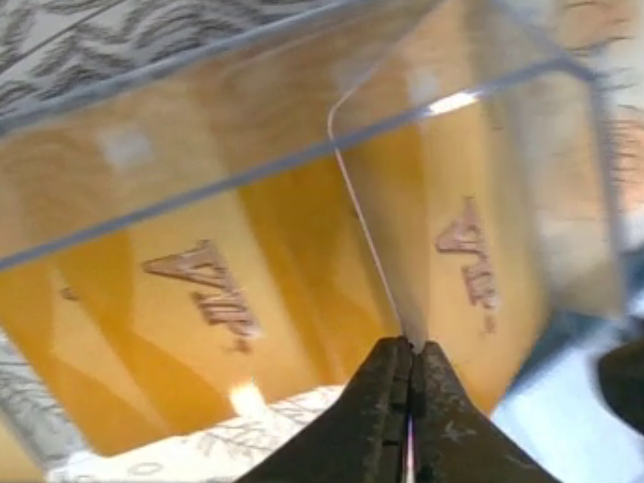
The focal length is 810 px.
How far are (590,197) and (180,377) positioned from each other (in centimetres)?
11.0

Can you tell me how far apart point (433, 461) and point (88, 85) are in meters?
0.113

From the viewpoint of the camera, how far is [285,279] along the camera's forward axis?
193mm

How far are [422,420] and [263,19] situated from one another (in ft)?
0.304

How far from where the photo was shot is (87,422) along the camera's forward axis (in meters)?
0.210

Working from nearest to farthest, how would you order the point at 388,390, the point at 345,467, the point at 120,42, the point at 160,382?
the point at 345,467
the point at 388,390
the point at 120,42
the point at 160,382

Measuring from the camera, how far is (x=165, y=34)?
162 mm

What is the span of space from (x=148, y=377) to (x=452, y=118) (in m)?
0.098

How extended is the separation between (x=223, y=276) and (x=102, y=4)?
0.065m

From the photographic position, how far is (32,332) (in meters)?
0.196

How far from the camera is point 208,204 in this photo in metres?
0.182

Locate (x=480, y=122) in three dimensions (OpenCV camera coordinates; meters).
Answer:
(0.035, -0.026, 0.175)

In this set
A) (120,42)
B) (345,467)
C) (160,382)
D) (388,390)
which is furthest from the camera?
(160,382)

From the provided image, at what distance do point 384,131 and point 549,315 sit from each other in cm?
6.8

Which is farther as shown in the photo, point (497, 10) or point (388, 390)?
point (497, 10)

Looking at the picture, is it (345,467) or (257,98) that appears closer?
(345,467)

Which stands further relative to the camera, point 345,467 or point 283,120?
point 283,120

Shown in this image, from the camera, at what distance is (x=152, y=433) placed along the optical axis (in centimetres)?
21.4

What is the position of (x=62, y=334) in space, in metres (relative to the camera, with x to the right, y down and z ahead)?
(-0.060, 0.022, 0.197)

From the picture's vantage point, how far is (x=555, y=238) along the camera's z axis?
0.194 meters

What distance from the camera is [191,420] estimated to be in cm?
21.3

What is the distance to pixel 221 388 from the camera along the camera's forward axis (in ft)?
0.684

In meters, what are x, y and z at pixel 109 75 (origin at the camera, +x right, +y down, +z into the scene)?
(-0.041, -0.033, 0.165)
